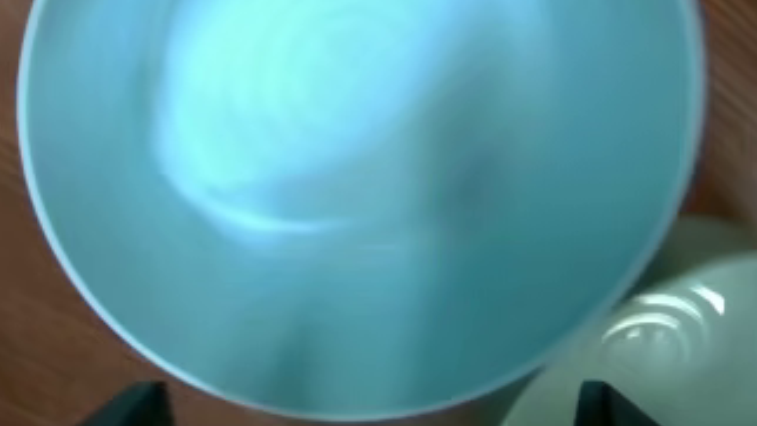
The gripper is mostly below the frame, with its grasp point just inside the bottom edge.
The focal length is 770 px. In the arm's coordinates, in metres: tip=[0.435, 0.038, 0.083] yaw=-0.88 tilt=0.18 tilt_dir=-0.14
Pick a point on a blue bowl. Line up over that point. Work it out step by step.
Blue bowl: at (363, 90)
Where the gripper would land: (323, 160)
Offset right in the image ≈ 0.009 m
Offset up in the image ≈ 0.017 m
Image right, in the arm's axes = (cos(yaw), sin(yaw)) = (cos(-0.88), sin(-0.88)) = (0.637, -0.771)
Image up, in the arm's axes = (-sin(yaw), cos(yaw)) = (0.771, 0.637)
Move = offset right * image right + offset up * image up = 0.009 * (0.637, -0.771) + 0.017 * (0.771, 0.637) = (0.019, 0.004) m
New position = tip + move = (0.435, 0.038) + (0.019, 0.004) = (0.454, 0.042) m
Length of the move = sqrt(0.019^2 + 0.004^2) = 0.019 m
Already lined up (within 0.02 m)? 0.019 < 0.02, so yes
